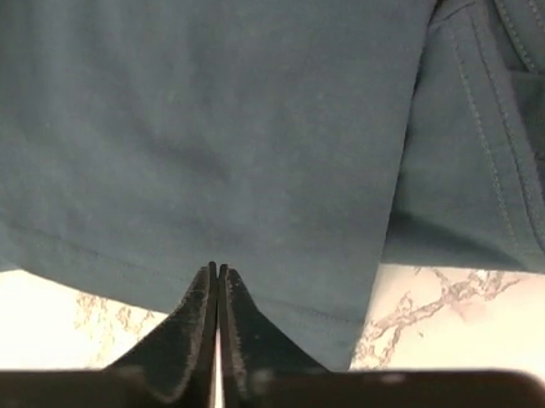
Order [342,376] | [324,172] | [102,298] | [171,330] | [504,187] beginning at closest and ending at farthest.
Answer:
[342,376] < [171,330] < [504,187] < [324,172] < [102,298]

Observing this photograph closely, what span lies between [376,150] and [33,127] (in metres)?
0.15

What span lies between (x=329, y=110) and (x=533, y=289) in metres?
0.10

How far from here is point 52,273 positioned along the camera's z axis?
236 mm

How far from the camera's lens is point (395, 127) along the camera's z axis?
0.578 feet

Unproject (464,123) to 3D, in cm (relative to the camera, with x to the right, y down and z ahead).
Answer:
(6.1, -2.6, 16.7)

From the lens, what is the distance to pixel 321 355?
0.21 meters

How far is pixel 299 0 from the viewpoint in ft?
0.61

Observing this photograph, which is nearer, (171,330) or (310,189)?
(171,330)

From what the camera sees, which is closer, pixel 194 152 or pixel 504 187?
pixel 504 187

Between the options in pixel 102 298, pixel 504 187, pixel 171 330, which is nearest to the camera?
pixel 171 330

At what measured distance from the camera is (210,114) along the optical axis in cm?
20.2

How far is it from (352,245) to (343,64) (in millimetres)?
66

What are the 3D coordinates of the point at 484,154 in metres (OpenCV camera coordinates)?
(0.068, -0.016, 0.168)

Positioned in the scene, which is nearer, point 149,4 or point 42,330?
point 149,4

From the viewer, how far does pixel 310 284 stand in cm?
20.1

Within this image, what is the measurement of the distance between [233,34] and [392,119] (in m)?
0.07

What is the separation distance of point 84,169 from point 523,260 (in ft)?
0.58

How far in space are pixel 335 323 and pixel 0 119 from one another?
174 millimetres

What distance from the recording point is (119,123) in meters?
0.21

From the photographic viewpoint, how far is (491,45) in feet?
0.53

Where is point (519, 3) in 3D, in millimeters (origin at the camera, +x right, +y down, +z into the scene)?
(79, -64, 169)

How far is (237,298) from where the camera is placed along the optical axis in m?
0.12
